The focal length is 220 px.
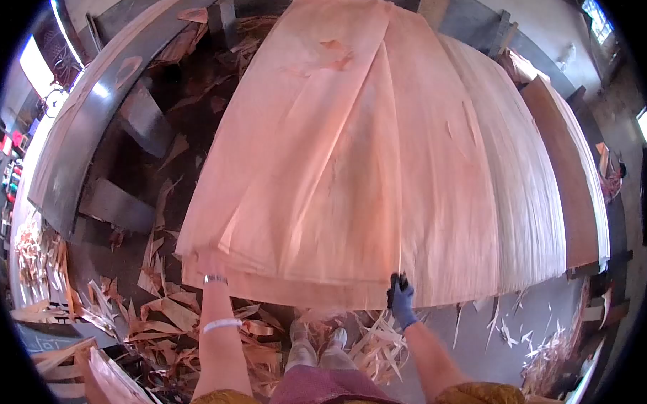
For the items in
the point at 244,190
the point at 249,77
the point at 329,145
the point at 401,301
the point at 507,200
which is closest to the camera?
the point at 401,301

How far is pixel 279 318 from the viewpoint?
104.8 centimetres

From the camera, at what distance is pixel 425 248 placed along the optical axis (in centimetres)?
70.8

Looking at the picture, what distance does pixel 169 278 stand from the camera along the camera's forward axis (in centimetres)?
103.4

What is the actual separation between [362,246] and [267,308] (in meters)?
0.724

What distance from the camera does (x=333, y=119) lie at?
789 mm

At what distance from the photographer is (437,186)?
78.0cm

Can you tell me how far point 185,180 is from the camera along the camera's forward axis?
4.076 ft

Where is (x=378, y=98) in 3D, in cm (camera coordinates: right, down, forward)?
(23.1, -42.9, 81.9)

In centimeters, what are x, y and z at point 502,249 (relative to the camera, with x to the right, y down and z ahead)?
(99.2, 26.9, 88.9)

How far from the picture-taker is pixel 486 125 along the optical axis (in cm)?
111.5

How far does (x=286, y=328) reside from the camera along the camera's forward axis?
1046mm

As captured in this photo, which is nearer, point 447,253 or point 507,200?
point 447,253

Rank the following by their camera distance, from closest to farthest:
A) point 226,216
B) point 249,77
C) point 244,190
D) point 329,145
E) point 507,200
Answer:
point 226,216, point 244,190, point 329,145, point 249,77, point 507,200

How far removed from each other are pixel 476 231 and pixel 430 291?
36.3 centimetres

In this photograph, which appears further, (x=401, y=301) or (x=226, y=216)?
(x=226, y=216)

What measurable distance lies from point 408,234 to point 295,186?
41.9cm

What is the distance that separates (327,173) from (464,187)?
1.996 ft

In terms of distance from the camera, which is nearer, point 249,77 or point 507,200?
point 249,77

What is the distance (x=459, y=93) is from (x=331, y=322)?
59.78 inches

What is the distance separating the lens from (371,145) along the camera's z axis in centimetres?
75.8

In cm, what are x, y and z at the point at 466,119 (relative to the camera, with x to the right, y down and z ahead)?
(77.7, -44.1, 93.6)

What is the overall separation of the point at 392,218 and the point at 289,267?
342 millimetres
